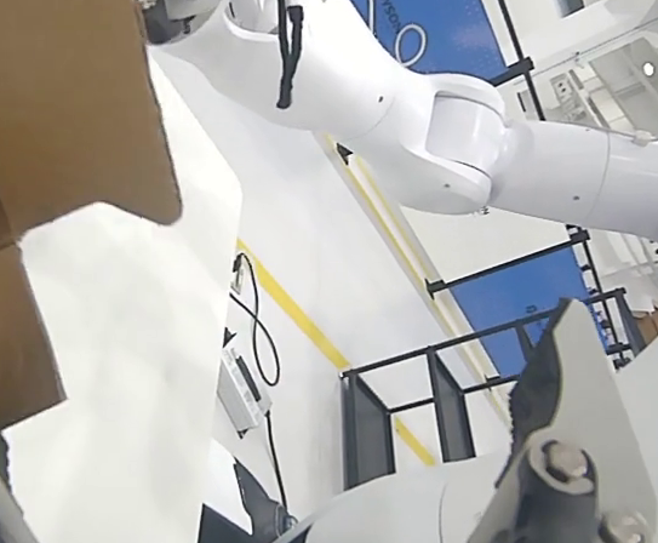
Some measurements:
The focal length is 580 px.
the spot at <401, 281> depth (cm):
366.7
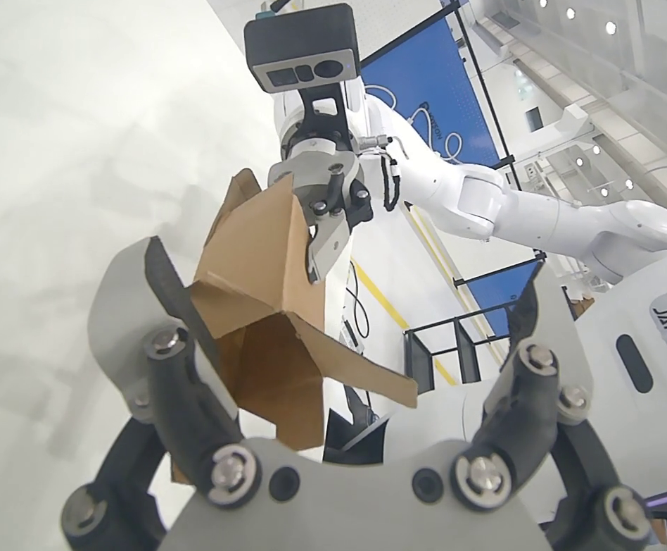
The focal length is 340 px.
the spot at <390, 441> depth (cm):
65.2
